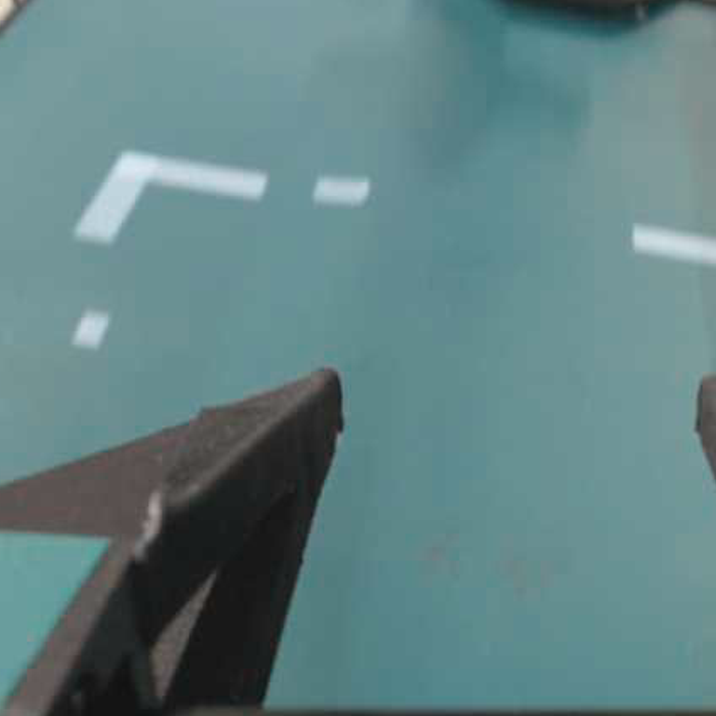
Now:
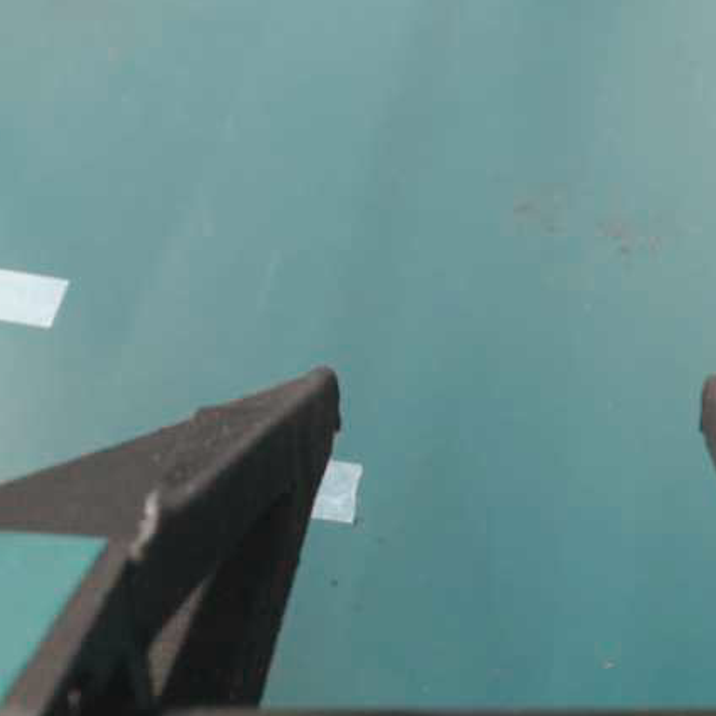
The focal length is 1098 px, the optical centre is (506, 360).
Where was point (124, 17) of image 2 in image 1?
[74, 380]
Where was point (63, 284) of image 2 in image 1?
hidden
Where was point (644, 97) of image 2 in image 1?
[537, 429]
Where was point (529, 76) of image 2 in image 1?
[436, 415]
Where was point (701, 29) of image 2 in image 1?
[590, 352]
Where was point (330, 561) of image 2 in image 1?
out of view
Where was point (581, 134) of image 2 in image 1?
[481, 473]
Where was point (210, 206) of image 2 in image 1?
hidden
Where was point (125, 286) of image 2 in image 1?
hidden
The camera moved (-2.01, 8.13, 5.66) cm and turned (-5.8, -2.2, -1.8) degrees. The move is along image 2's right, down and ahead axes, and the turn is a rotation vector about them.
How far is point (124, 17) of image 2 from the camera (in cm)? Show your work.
Match in image 1: (74, 380)
Lens distortion: small
With the camera's turn undone = (74, 380) rotated by (5.8, 2.2, 1.8) degrees = (122, 256)
Disparity in y = 256 − 17 = 239 px
Pixels from centre = 256 − 360 = -104 px
Depth = (focal length × move down − pixels from centre × move ahead) / disparity = (1098 × 8.13 − (-104) × 5.66) / 239 = (8926.74 − (-588.64)) / 239 = 9515.38 / 239 = 39.8 cm
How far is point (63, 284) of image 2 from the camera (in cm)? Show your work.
Match in image 1: hidden, so can't triangulate
Depth by eye ≈ 31.4 cm
